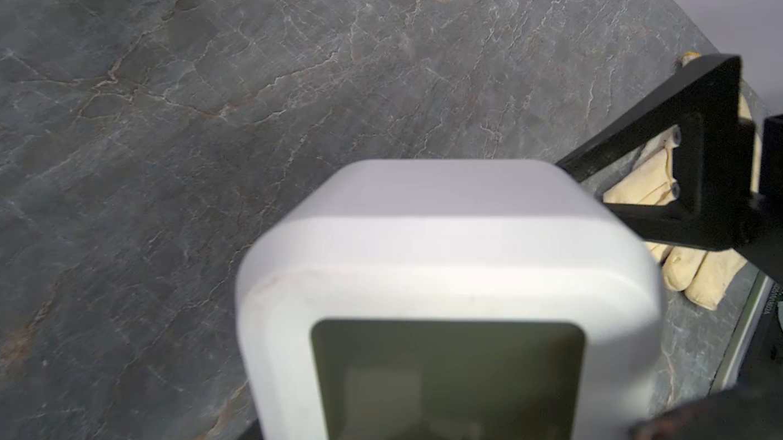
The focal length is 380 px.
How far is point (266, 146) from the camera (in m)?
0.257
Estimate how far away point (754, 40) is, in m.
0.492
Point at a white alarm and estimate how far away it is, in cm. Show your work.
Location: (452, 301)
Edge pixels: (242, 355), (658, 355)
Span in the image = 658 - 242 = 416 px
Real span ≈ 7.0 cm
Depth = focal length · real span / span in the image = 380 · 7.0 / 416 = 6.4 cm
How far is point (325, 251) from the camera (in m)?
0.061
